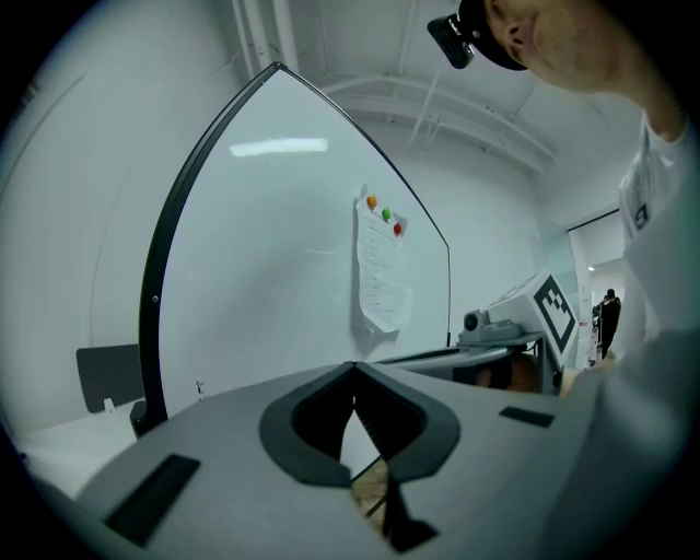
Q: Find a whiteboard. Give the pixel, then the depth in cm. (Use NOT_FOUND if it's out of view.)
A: column 286, row 275, 19.7cm
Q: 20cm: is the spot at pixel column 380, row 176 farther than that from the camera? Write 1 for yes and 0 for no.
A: 1
